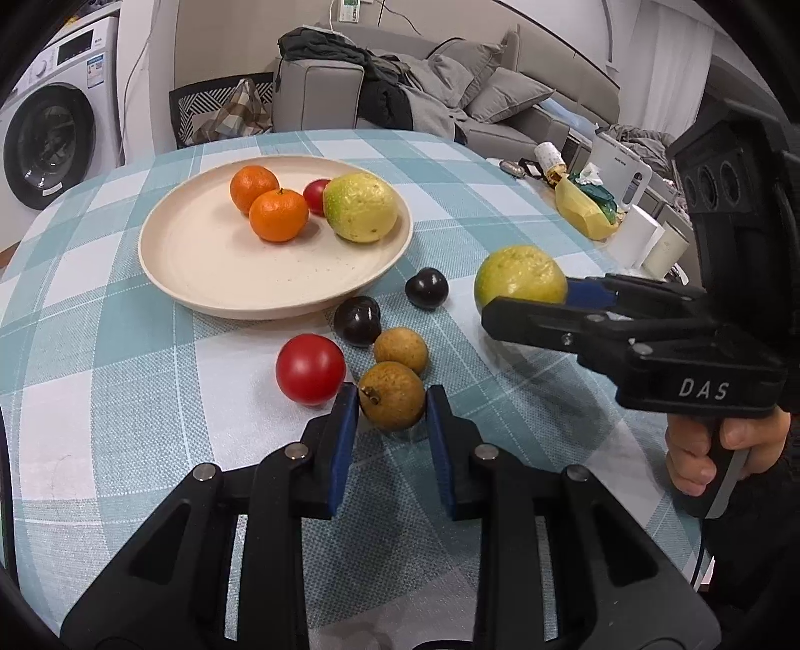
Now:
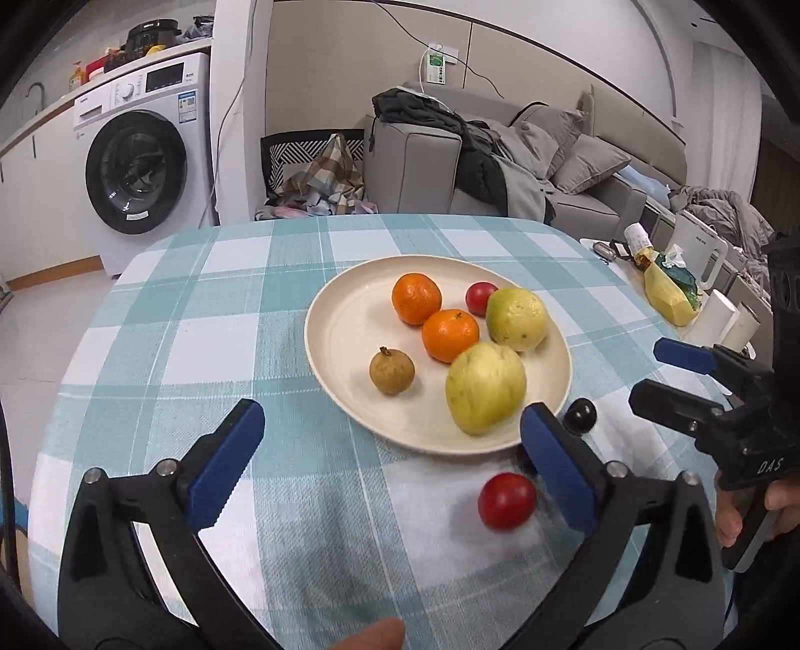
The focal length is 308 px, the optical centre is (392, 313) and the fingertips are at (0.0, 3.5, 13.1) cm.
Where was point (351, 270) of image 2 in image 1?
[200, 176]
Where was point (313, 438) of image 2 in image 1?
[143, 324]
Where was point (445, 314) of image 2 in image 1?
[271, 193]
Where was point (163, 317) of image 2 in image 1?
[52, 255]
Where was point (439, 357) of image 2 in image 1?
[267, 237]
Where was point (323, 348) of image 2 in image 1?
[161, 245]
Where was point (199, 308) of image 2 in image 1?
[78, 239]
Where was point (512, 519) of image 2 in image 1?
[313, 387]
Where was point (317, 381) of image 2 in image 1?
[145, 272]
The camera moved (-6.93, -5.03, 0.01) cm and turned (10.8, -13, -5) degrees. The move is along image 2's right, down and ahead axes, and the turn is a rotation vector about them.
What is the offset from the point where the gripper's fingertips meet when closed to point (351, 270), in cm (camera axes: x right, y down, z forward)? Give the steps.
Same point in image 1: (200, 176)
Lens distortion: too large to triangulate
Depth ≈ 26.1 cm
Right of the camera = (x - centre x) × depth / focal length = (351 - 392) × 26.1 / 308 = -3.5 cm
Down from the camera = (y - centre y) × depth / focal length = (270 - 313) × 26.1 / 308 = -3.6 cm
From the fingertips = (right, down, depth) - fingertips = (-3.5, -3.6, 26.1) - (0.0, 3.5, 13.1) = (-3.5, -7.1, 13.0) cm
Between the fingers? no
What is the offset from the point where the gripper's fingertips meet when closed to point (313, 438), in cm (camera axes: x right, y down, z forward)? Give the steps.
Same point in image 1: (143, 324)
Lens distortion: too large to triangulate
Depth ≈ 16.7 cm
Right of the camera ≈ -4.7 cm
Down from the camera ≈ 7.4 cm
From the fingertips = (right, down, depth) - fingertips = (-4.7, 7.4, 16.7) - (0.0, 3.5, 13.1) = (-4.7, 3.9, 3.6) cm
Between the fingers? no
